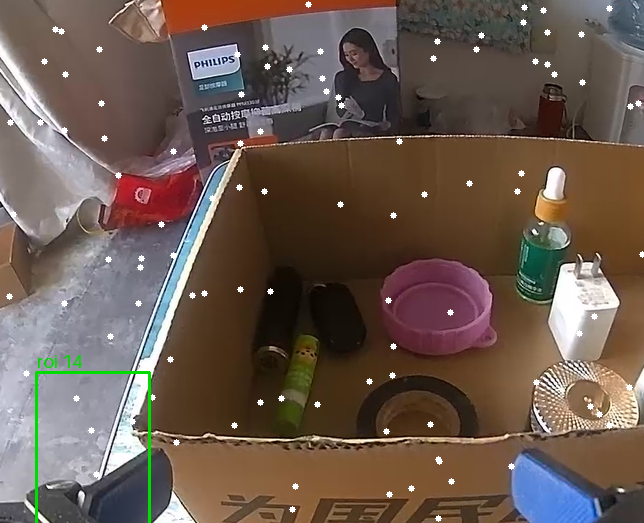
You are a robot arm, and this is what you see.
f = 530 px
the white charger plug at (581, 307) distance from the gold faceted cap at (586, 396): 3 in.
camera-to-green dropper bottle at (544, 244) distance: 13 in.
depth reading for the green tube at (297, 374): 12 in.
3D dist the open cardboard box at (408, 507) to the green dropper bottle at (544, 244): 8 in.
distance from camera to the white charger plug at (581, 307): 11 in.
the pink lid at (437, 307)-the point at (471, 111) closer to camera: The pink lid at (437, 307).
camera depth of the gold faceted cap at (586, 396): 9 in.
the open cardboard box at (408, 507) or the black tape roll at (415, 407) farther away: The black tape roll.
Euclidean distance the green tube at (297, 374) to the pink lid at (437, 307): 4 in.
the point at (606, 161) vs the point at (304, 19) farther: The point at (304, 19).
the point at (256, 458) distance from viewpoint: 7 in.
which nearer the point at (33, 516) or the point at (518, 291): The point at (33, 516).
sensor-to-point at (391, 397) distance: 12 in.
